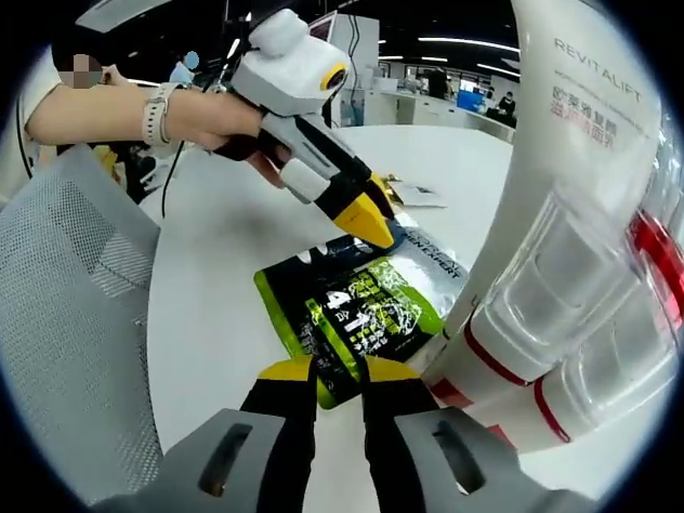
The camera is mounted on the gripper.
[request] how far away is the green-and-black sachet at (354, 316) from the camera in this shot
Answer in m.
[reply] roughly 0.143 meters
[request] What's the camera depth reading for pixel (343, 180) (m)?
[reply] roughly 0.156 meters
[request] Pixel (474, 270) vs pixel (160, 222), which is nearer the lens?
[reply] pixel (474, 270)
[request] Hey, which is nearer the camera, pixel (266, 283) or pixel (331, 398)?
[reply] pixel (331, 398)
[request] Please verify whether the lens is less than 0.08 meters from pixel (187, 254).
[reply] no
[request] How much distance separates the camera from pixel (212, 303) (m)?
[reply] roughly 0.151 meters
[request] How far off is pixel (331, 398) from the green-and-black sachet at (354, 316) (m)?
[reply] roughly 0.055 meters
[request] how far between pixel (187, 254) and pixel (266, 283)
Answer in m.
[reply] roughly 0.102 meters
